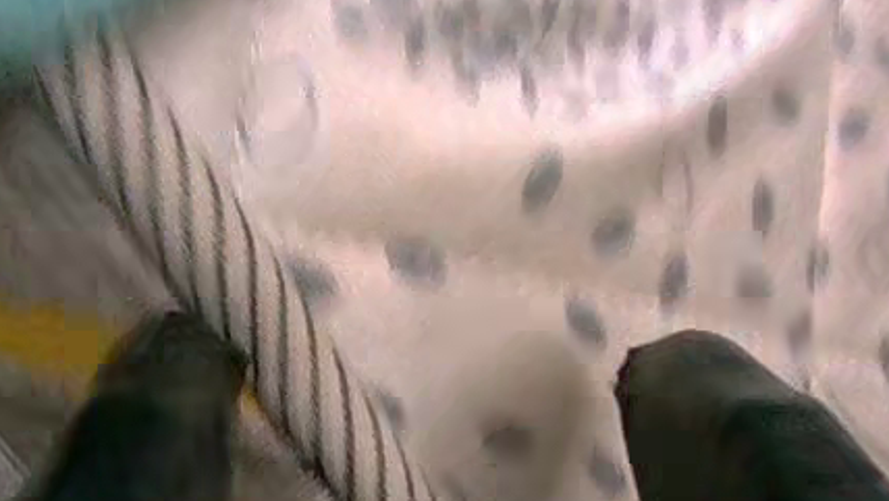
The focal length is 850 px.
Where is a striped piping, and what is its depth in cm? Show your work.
Location: (223, 269)
Edge pixels: (317, 476), (389, 426)
Size in pixels = sqrt((389 - 317)**2 + (476 - 426)**2) = 88 px
Actual size ~ 1.0 cm
Depth = focal length * actual size / size in pixels = 850 * 1.0 / 88 = 9.7 cm
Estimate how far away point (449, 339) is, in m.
0.107
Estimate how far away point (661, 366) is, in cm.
10.1
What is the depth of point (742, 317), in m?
0.129
